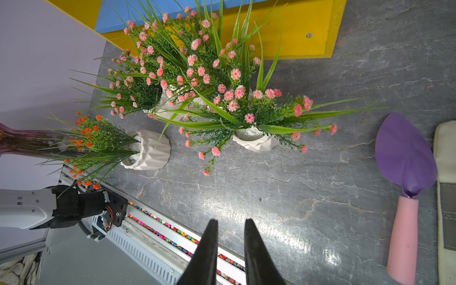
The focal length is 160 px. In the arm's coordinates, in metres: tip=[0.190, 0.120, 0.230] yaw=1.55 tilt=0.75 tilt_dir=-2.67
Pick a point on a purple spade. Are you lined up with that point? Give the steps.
Purple spade: pixel (406, 162)
Where the gripper would land if lowered straight down: (277, 189)
Error right in the image ≈ 0.169 m
Error up in the image ≈ 0.044 m
Image right, in the arm's axes = (cos(yaw), sin(yaw)) = (cos(1.55), sin(1.55)) = (0.021, 1.000)
Image up, in the arm's axes = (-sin(yaw), cos(yaw)) = (-1.000, 0.021)
Move = error right · image right + error up · image up = 0.169 · (0.021, 1.000) + 0.044 · (-1.000, 0.021) = (-0.040, 0.170) m
Goal = tip + move = (0.190, 0.120) + (-0.040, 0.170) = (0.150, 0.290) m
Length of the move = √((-0.040)² + 0.170²) = 0.175 m
Lined up (within 0.02 m)? 0.175 ≥ 0.02, so no
